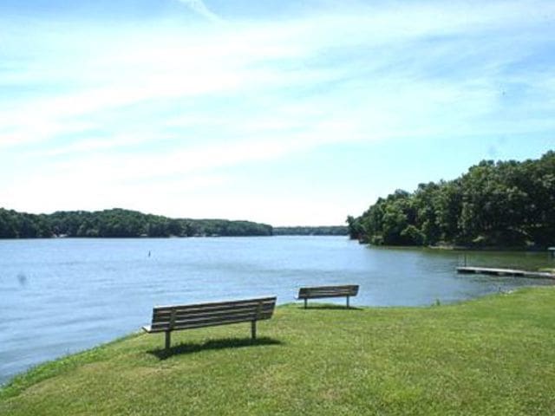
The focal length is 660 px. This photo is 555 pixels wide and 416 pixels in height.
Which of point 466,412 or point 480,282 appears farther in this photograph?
point 480,282

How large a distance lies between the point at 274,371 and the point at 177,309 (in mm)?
2758

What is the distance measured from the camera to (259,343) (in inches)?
532

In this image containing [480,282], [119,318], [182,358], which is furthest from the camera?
[480,282]

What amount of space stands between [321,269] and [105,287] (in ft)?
94.8

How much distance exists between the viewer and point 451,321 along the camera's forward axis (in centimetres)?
1772

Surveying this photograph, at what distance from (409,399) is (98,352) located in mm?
8536

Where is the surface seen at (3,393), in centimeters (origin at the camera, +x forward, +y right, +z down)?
(1198, -499, 338)

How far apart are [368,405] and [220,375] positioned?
2817mm

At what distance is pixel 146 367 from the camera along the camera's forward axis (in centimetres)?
1191

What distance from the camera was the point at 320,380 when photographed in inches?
403

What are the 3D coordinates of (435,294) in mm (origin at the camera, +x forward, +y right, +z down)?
(41469, 9953, 5427)

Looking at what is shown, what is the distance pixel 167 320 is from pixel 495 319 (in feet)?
32.5

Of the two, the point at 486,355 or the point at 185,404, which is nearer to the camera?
the point at 185,404

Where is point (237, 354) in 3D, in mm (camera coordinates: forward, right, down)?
(12398, -758, 2748)

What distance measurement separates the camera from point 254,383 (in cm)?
1019

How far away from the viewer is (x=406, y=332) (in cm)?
1502

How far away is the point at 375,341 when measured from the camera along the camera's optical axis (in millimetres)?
13562

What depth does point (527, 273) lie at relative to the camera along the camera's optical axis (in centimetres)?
5512

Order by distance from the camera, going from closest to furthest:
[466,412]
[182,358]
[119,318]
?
[466,412], [182,358], [119,318]

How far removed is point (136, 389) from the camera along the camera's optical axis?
10.3 m

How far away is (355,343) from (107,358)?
5.10 meters

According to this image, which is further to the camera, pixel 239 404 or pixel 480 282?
pixel 480 282
